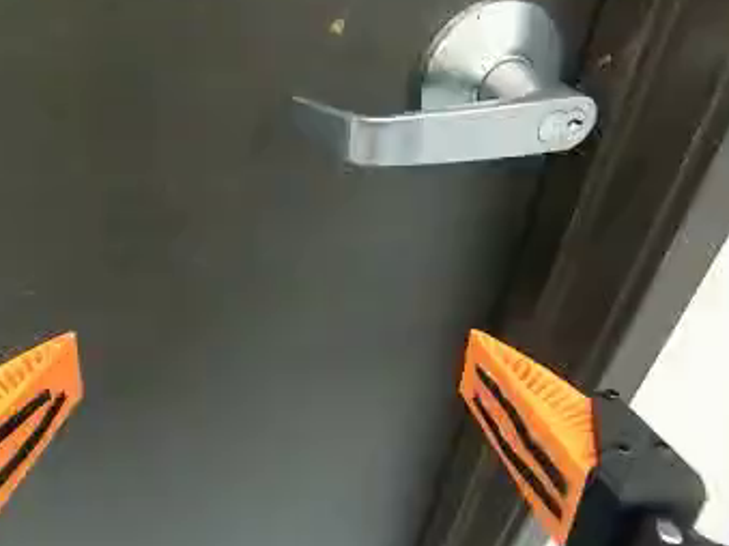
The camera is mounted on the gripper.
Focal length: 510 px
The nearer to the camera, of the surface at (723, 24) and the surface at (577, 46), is the surface at (723, 24).
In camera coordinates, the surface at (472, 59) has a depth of 28.9 cm.
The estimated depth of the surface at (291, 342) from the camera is 39.1 cm.
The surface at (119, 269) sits 29.8 cm from the camera.
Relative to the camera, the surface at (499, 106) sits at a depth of 24.6 cm.
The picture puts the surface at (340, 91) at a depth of 28.5 cm.
